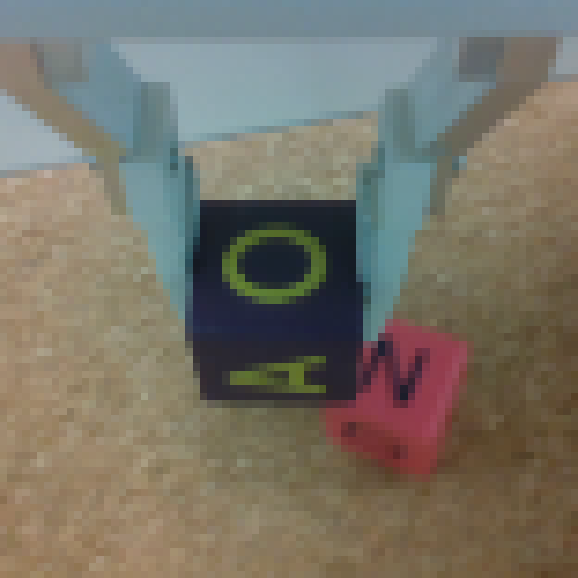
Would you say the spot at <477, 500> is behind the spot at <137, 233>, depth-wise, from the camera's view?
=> no
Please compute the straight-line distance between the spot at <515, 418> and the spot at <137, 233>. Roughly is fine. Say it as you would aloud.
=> sixteen centimetres
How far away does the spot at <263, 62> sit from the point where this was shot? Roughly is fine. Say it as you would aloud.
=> thirty-three centimetres
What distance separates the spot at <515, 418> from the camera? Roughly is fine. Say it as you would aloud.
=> twenty-five centimetres
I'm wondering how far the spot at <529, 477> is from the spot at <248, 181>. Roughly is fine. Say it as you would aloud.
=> sixteen centimetres
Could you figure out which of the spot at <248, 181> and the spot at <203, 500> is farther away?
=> the spot at <248, 181>
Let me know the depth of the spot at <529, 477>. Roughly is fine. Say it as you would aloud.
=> twenty-four centimetres
